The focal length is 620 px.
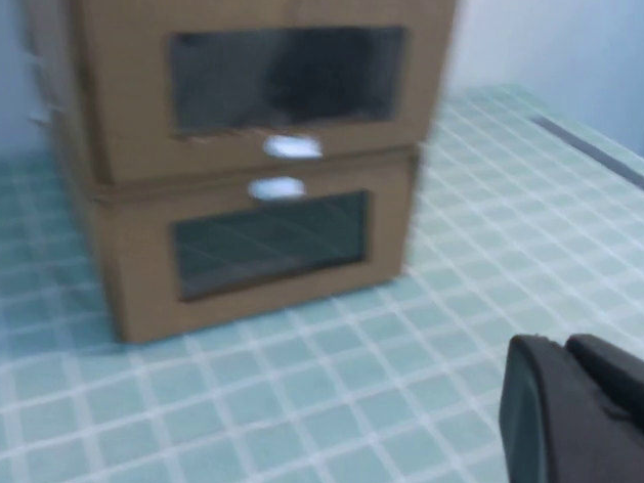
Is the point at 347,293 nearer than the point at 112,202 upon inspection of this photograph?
No

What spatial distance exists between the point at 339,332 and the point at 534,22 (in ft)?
2.326

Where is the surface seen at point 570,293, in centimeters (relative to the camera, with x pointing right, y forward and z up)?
(24.0, 60.4, -5.0)

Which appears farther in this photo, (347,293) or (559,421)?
(347,293)

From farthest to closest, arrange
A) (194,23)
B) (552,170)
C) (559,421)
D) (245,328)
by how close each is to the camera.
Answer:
(552,170)
(245,328)
(194,23)
(559,421)

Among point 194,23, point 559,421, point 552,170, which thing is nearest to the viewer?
point 559,421

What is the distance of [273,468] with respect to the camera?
417 millimetres

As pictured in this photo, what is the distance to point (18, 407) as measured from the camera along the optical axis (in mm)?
432

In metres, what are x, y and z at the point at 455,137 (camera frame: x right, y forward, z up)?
(0.179, 0.842, 0.140)

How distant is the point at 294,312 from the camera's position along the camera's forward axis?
53.7 centimetres

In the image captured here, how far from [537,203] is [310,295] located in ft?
1.097

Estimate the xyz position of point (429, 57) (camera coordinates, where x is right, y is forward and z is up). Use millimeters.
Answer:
(78, 459, 134)

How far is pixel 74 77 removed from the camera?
1.205ft

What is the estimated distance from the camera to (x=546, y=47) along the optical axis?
1.033 metres

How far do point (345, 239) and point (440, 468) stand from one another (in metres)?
0.198

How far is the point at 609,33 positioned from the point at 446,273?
0.718 metres

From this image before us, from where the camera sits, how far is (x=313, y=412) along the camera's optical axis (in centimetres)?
45.6

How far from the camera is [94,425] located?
0.428 meters

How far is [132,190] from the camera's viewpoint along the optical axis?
412mm

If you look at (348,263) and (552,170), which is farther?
(552,170)

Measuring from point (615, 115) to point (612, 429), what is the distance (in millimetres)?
1268

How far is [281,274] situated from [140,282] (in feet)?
0.386

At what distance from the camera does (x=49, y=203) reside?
61.7 centimetres
